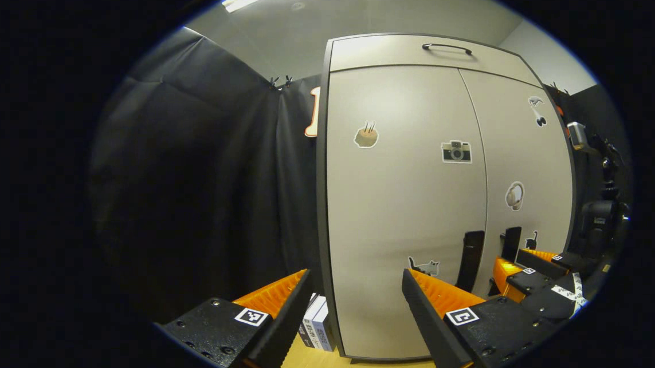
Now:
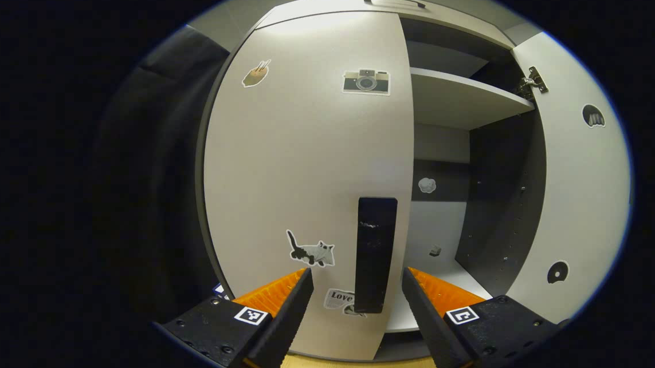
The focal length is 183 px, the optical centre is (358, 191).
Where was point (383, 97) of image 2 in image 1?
[468, 165]
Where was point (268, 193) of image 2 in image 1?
[396, 233]
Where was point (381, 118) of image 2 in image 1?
[468, 180]
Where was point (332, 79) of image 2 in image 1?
[433, 148]
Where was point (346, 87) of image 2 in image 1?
[445, 157]
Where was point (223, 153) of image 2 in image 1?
[350, 204]
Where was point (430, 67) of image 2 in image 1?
hidden
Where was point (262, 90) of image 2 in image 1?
[378, 154]
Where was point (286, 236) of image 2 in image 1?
[408, 260]
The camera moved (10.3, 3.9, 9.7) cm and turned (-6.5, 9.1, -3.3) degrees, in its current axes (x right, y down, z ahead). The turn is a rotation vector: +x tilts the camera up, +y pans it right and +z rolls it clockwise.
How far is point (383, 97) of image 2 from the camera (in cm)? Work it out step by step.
Match in image 1: (468, 165)
Lens distortion: too large to triangulate
Depth ≈ 15.4 cm
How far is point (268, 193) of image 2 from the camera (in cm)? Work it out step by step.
Match in image 1: (396, 233)
Lens distortion: too large to triangulate
Depth ≈ 17.2 cm
